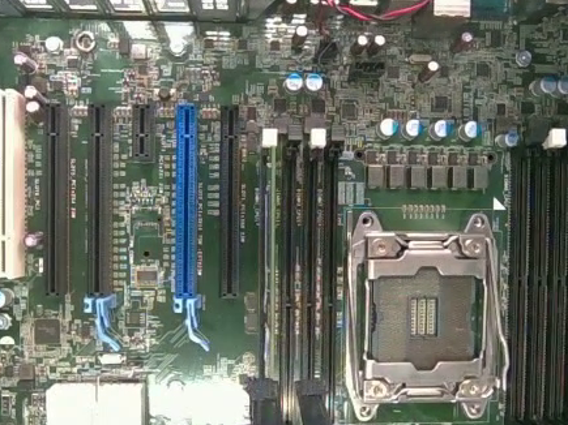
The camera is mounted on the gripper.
From this vantage point, how far off is the socket @ (422, 307)?
25.3 centimeters

Tell me the distance from the viewpoint to pixel (359, 329).
25.1 centimeters

What depth would a depth sensor at the camera report for pixel (422, 42)?
25.8 centimeters

Find the depth of pixel (107, 348).
24.1 centimeters

From this vantage point, how far off is pixel (388, 30)?
25.7 centimeters

Compute the norm of the vector from pixel (359, 329) to pixel (388, 30).
14.7 centimeters

distance camera pixel (350, 43)
25.5 centimeters

Checking: how far is pixel (267, 194) from my camera right now?
24.8 centimeters

